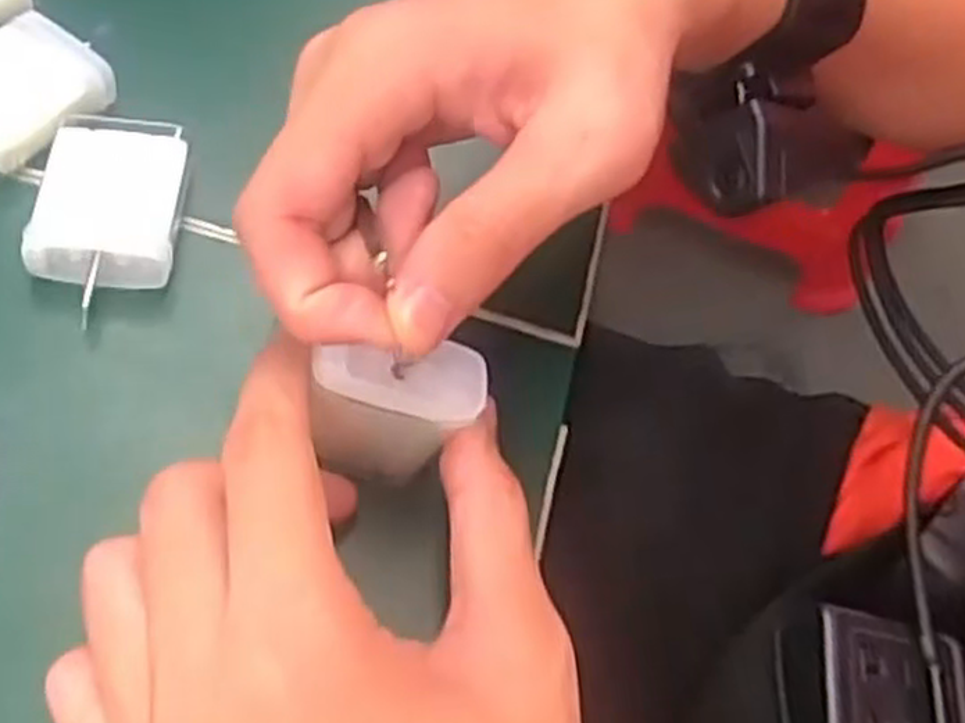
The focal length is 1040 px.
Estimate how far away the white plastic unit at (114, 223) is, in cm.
31.4
